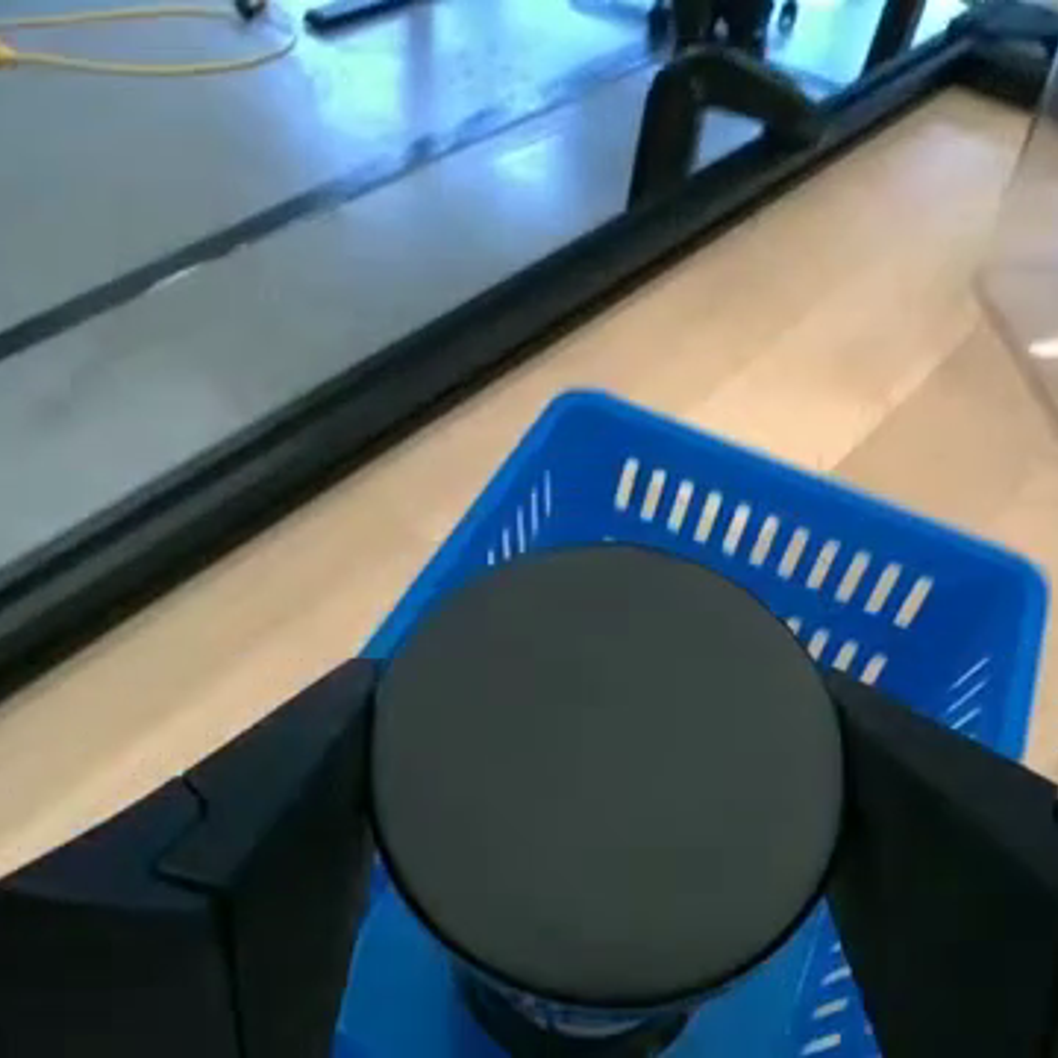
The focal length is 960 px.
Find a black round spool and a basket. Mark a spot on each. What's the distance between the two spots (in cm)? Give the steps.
Black round spool: pixel (609, 692), depth ≈ 9.4 cm
Basket: pixel (839, 559), depth ≈ 21.3 cm
Difference across the image ≈ 6.6 cm
Depth difference = 21.3 − 9.4 = 11.9 cm
Total distance = √(difference across the image² + depth difference²) = √(6.6² + 11.9²) = 13.6 cm
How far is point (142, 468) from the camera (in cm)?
141.8
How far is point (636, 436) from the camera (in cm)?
21.8
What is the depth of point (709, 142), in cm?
42.8
